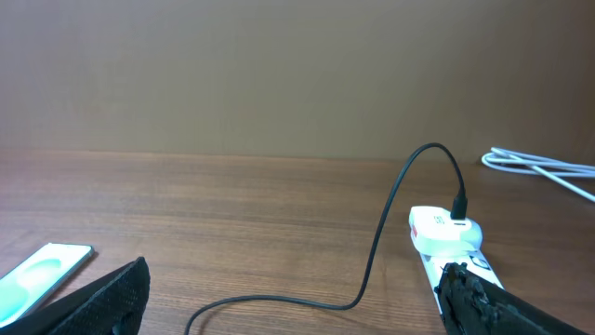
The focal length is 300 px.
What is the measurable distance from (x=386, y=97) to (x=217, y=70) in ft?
1.106

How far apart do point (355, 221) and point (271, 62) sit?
340 mm

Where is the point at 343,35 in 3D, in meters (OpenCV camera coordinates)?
(0.090, -0.239, 0.548)

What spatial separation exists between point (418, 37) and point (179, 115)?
1.625 feet

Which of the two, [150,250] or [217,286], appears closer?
[217,286]

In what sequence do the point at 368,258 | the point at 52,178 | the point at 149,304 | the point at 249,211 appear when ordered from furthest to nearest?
the point at 52,178, the point at 249,211, the point at 368,258, the point at 149,304

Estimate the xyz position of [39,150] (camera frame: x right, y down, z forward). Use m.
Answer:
(-0.604, -0.039, 0.708)

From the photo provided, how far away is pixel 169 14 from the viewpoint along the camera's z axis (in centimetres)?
55.7

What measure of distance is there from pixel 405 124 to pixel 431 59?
0.129 m

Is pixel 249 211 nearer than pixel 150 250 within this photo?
No

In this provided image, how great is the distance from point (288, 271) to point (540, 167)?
0.528 m

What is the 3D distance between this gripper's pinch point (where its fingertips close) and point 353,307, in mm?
244

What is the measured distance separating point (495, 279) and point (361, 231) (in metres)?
0.161

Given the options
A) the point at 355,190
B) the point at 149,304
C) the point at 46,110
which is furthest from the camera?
the point at 46,110

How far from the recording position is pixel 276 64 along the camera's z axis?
58.1cm

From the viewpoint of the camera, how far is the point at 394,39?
54.3cm

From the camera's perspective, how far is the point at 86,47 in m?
0.598

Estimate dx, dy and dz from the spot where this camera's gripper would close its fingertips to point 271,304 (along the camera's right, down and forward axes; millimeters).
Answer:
(-24, 106, 213)

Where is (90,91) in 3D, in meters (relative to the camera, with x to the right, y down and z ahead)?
(-0.434, -0.160, 0.638)

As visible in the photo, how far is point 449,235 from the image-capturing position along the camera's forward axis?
0.323 meters

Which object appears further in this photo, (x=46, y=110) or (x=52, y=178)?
(x=46, y=110)

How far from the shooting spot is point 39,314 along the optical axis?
0.199 ft

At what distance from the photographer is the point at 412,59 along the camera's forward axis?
55.5 centimetres

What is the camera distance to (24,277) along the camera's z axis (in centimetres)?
34.2

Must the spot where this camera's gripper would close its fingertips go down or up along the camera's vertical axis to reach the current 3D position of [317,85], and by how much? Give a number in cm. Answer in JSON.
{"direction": "up", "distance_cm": 19.5}

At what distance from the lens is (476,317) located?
0.077 meters

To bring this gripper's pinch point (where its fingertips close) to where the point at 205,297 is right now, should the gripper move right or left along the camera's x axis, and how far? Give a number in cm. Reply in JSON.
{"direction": "left", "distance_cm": 9.3}
